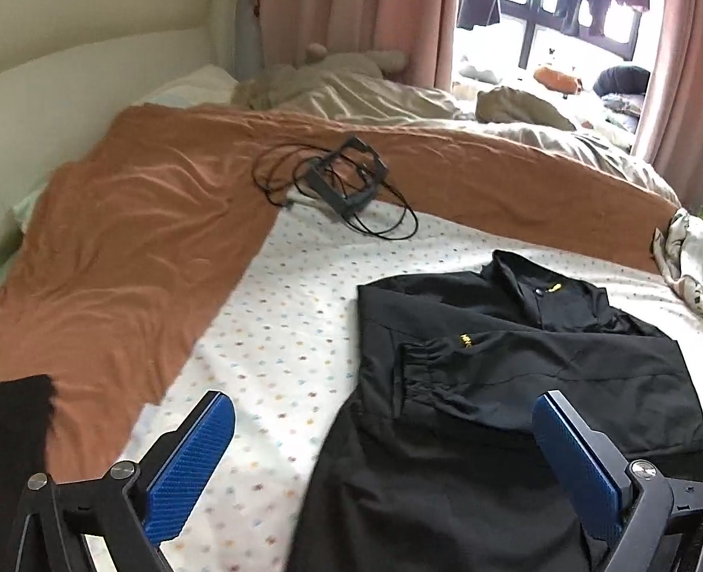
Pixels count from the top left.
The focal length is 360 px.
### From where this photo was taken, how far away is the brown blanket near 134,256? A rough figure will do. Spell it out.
Fifty centimetres

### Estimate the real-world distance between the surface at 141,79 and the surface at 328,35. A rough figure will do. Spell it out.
Seventy-six centimetres

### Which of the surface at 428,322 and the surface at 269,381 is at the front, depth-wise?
The surface at 269,381

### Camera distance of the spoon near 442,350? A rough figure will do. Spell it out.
Not in this picture

